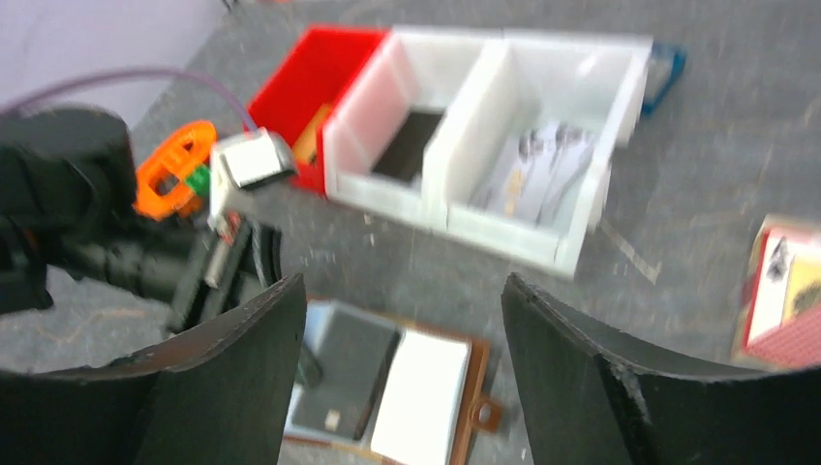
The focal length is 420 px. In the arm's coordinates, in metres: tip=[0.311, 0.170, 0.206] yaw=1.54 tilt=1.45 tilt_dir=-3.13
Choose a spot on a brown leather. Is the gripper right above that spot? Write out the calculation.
Brown leather: at (471, 425)
Spot straight below the gripper: (489, 388)
Gap right in the image ~ -0.014 m
Gap up in the image ~ -0.025 m
Image right, in the arm's axes = (cos(yaw), sin(yaw)) = (cos(1.54), sin(1.54)) = (0.031, 1.000)
Image up, in the arm's axes = (-sin(yaw), cos(yaw)) = (-1.000, 0.031)
Move = gap right * image right + gap up * image up = -0.014 * (0.031, 1.000) + (-0.025) * (-1.000, 0.031) = (0.025, -0.015) m
Goal = tip + move = (0.311, 0.170) + (0.025, -0.015) = (0.336, 0.155) m
Length of the move = sqrt(0.025**2 + (-0.015)**2) = 0.029 m
Lined up (within 0.02 m)? 0.029 >= 0.02, so no
